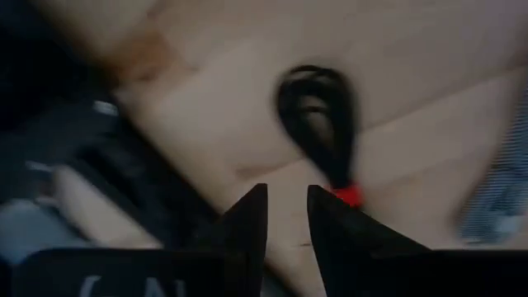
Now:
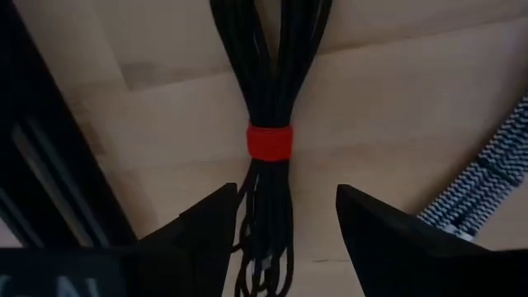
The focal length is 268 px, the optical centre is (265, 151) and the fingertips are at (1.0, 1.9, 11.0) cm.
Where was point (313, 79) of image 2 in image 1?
[362, 149]
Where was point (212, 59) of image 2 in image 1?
[288, 154]
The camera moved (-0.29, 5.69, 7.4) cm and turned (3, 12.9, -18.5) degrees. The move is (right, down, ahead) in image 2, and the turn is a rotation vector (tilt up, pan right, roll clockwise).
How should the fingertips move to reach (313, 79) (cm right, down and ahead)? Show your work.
Same point in image 1: (362, 149)
Lens distortion: small
With the camera's turn undone = (362, 149) rotated by (-3, -12.9, 18.5) degrees = (293, 183)
Shift in y = 183 − 79 = 104 px
Pixels from centre = 183 − 151 = 32 px
Depth = (focal length × move down − pixels from centre × move ahead) ÷ shift = (268 × 5.69 − 32 × 7.4) ÷ 104 = (1524.92 − 236.8) ÷ 104 = 1288.12 ÷ 104 = 12.4 cm
Right of the camera = (x − centre x) × depth ÷ focal length = (313 − 265) × 12.4 ÷ 268 = 2.2 cm
Down from the camera = (y − centre y) × depth ÷ focal length = (79 − 151) × 12.4 ÷ 268 = -3.3 cm
From the fingertips = (right, down, depth) − fingertips = (2.2, -3.3, 12.4) − (1.0, 1.9, 11.0) = (1.2, -5.2, 1.4) cm
Is that point where the fingertips would close? no
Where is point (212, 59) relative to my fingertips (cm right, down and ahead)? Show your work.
Same point in image 1: (288, 154)
Lens distortion: small
With the camera's turn undone = (288, 154) rotated by (-3, -12.9, 18.5) degrees = (224, 165)
Shift in y = 165 − 59 = 106 px
Pixels from centre = 165 − 151 = 14 px
Depth = (focal length × move down − pixels from centre × move ahead) ÷ shift = (268 × 5.69 − 14 × 7.4) ÷ 106 = (1524.92 − 103.6) ÷ 106 = 1421.32 ÷ 106 = 13.4 cm
Right of the camera = (x − centre x) × depth ÷ focal length = (212 − 265) × 13.4 ÷ 268 = -2.7 cm
Down from the camera = (y − centre y) × depth ÷ focal length = (59 − 151) × 13.4 ÷ 268 = -4.6 cm
From the fingertips = (right, down, depth) − fingertips = (-2.7, -4.6, 13.4) − (1.0, 1.9, 11.0) = (-3.7, -6.5, 2.4) cm
Is that point where the fingertips would close? no
